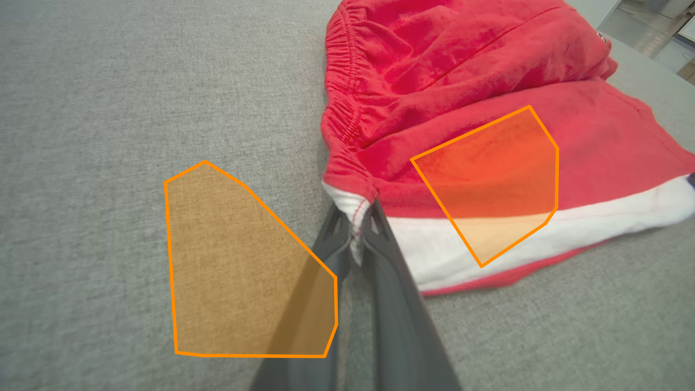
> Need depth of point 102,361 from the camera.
7.1 cm.
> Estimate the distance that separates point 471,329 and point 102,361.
11.8 cm.
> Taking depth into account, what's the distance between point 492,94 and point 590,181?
7.5 cm.
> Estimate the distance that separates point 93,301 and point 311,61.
16.2 cm.
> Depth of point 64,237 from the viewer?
8.7 cm.
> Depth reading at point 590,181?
14.1 cm.
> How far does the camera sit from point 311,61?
17.3 cm.
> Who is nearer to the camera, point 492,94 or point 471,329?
Point 471,329.
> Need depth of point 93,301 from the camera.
7.8 cm.
